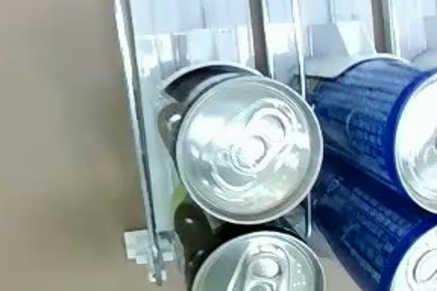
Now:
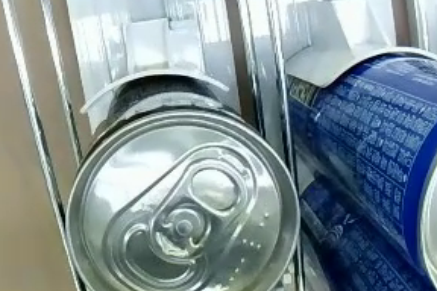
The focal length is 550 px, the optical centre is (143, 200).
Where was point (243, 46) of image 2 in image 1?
[262, 57]
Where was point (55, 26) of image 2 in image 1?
[121, 33]
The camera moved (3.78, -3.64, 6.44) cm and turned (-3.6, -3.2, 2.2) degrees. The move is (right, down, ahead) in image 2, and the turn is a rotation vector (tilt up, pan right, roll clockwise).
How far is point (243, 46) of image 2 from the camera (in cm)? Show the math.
Match in image 1: (262, 57)
Lens distortion: too large to triangulate
Estimated depth ≈ 22.2 cm
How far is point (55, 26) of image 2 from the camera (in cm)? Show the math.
Match in image 1: (121, 33)
Lens distortion: too large to triangulate
Estimated depth ≈ 22.4 cm
